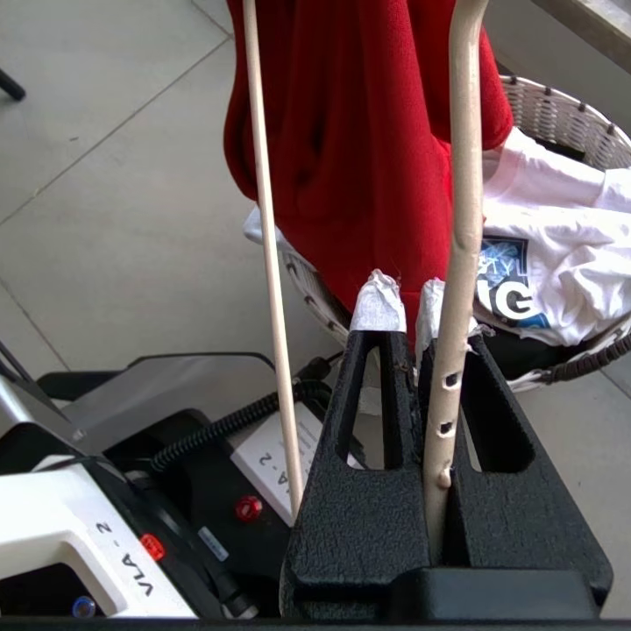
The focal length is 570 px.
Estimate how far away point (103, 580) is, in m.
0.355
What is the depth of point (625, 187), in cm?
54.1
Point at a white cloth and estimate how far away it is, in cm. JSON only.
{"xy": [594, 230], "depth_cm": 53.6}
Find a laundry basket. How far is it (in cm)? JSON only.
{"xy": [559, 121], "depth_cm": 62.0}
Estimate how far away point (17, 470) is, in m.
0.413
